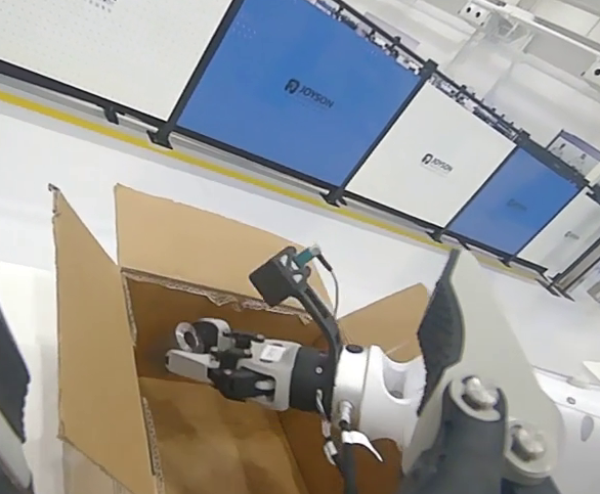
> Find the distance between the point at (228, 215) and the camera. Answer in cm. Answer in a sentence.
The camera sees the point at (228, 215) at a depth of 253.4 cm.
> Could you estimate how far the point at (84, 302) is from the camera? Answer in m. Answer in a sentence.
The point at (84, 302) lies at roughly 0.316 m from the camera.
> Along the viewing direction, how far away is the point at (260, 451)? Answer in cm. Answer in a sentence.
The distance between the lens and the point at (260, 451) is 61.1 cm.
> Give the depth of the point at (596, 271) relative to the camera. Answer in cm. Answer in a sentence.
From the lens, the point at (596, 271) is about 621.4 cm away.
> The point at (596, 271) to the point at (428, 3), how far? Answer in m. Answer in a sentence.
The point at (428, 3) lies at a distance from the point at (596, 271) of about 4.004 m.
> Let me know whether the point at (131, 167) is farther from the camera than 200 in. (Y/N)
N
